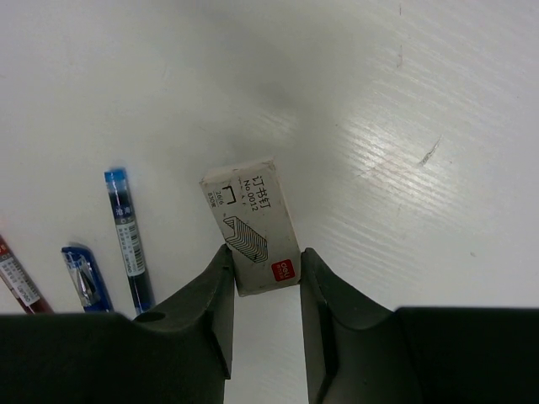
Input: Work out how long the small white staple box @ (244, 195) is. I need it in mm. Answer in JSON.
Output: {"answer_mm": 52}
